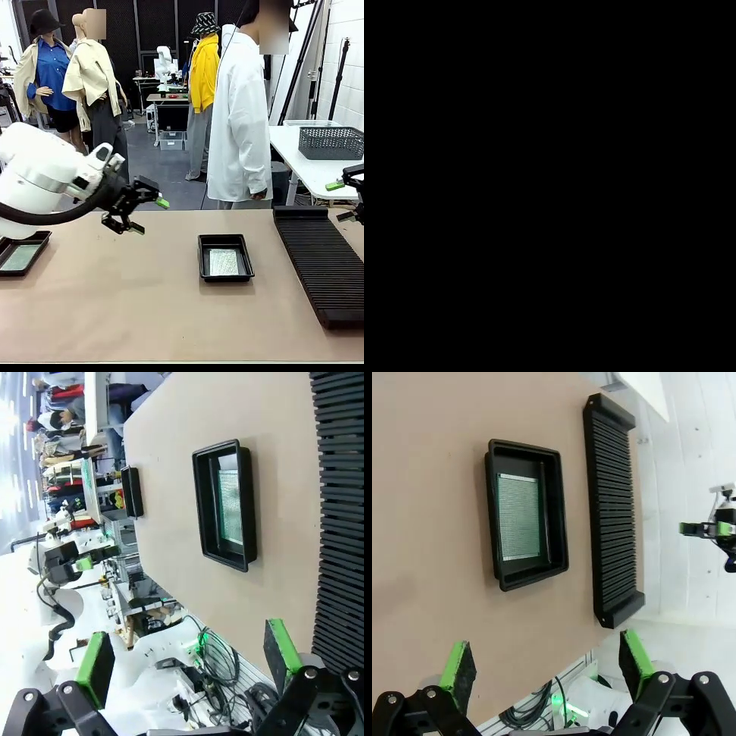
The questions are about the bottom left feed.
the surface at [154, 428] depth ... 682 mm.
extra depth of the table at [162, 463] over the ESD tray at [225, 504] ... 225 mm.
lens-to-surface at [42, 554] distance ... 579 mm.
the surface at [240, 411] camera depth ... 359 mm.
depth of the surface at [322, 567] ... 265 mm.
